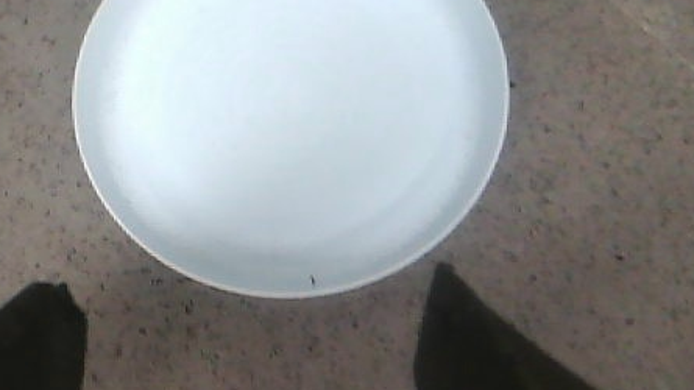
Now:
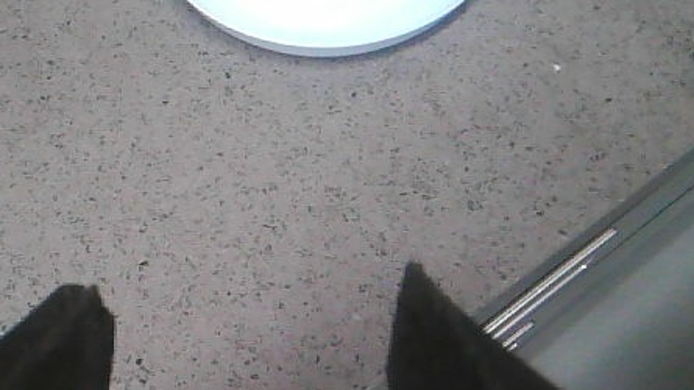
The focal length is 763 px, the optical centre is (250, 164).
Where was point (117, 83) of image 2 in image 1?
hidden
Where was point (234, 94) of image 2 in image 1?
[198, 337]
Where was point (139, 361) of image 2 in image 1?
out of view
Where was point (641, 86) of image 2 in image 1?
[669, 305]
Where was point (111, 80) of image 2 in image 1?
hidden
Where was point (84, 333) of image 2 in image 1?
on the gripper
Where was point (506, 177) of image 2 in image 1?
out of view
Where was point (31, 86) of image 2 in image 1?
out of view
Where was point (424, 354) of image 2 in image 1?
on the gripper
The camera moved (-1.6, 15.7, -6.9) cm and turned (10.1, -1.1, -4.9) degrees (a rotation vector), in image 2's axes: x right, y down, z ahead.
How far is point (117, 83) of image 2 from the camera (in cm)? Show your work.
In image 1: hidden, so can't triangulate
Depth ≈ 37.3 cm
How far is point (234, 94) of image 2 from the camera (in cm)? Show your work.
In image 1: (198, 337)
Lens distortion: small
Without the rotation = (198, 337) rotated by (-10.1, 1.1, 4.9) degrees = (189, 481)
Parallax in y = 481 - 94 = 387 px
Pixels from centre = 481 - 164 = 317 px
Depth = (focal length * move down - pixels from centre * move ahead) / parallax = (763 * 15.7 - 317 * (-6.9)) / 387 = (11979.1 - (-2187.3)) / 387 = 14166.4 / 387 = 36.6 cm
